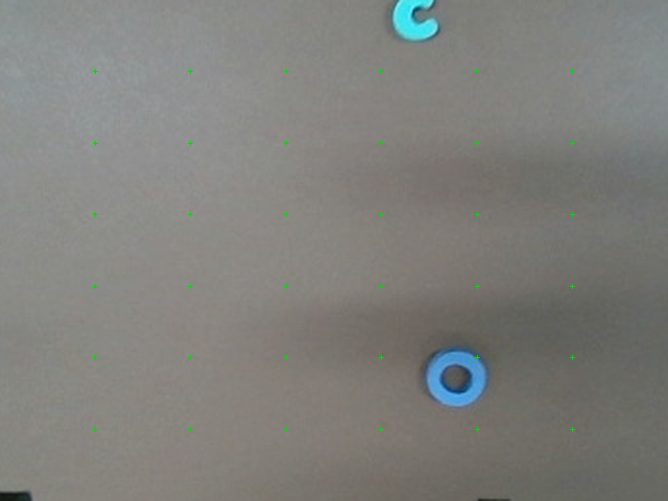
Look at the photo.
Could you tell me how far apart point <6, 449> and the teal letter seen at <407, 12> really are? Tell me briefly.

340 mm

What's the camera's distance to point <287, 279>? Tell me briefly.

425 mm.

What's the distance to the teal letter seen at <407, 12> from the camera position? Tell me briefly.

395 mm.

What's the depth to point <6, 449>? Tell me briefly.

The camera is 438 mm from point <6, 449>.

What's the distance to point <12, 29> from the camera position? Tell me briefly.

It's about 398 mm away.

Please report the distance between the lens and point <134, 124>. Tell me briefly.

408 mm or so.

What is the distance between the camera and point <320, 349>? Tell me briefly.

I'd estimate 432 mm.

